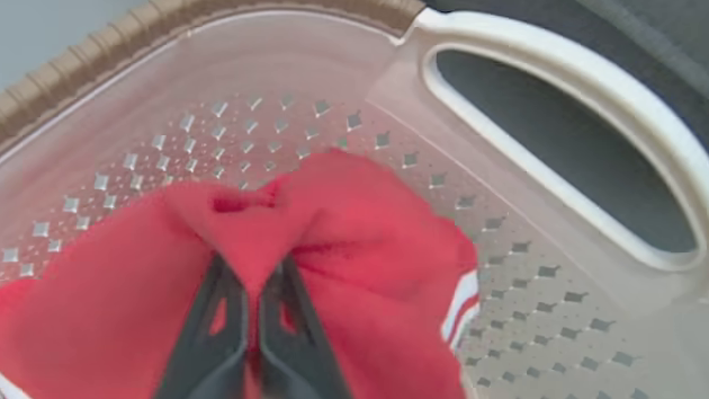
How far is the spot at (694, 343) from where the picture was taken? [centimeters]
19.5 centimeters from the camera.

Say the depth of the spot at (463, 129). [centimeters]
The spot at (463, 129) sits about 19.9 centimeters away.

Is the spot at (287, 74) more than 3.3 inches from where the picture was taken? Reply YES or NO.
YES

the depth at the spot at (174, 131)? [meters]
About 0.175 meters from the camera.

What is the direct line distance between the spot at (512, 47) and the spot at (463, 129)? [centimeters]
My estimate is 3.7 centimeters.

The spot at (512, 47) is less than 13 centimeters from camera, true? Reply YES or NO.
NO

